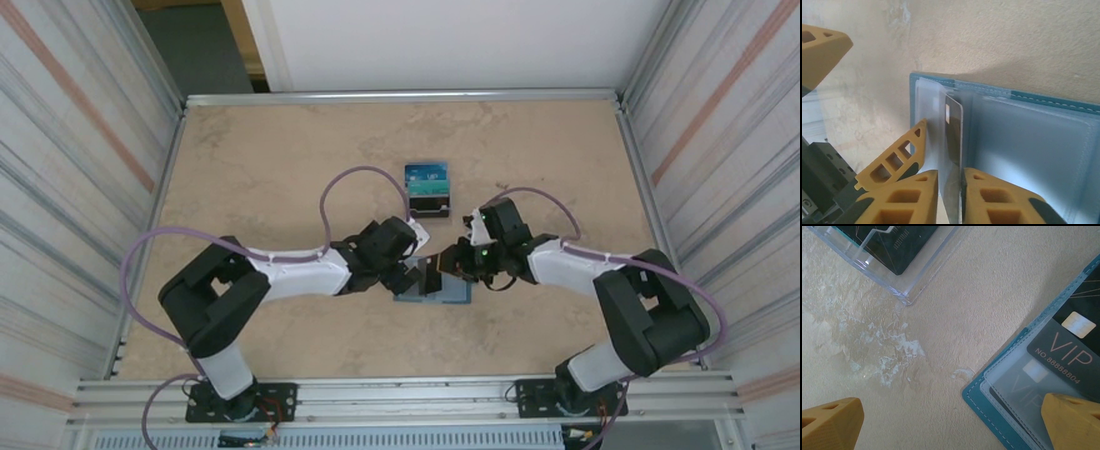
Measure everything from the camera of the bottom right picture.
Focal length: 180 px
How big is the sideways gap from the hand to the VIP card at (1067, 352), and which way?
[A] 0.062 m to the left
[B] 0.062 m to the right
[B] 0.062 m to the right
What up/down adjustment of the end effector, in its own frame, centers it on the VIP card at (1067, 352)?
[A] 0.023 m up
[B] 0.023 m down
[A] 0.023 m up
how far is the VIP card at (1067, 352) in front of gripper along the direction its pointing
Report lengths in metres.
0.013 m
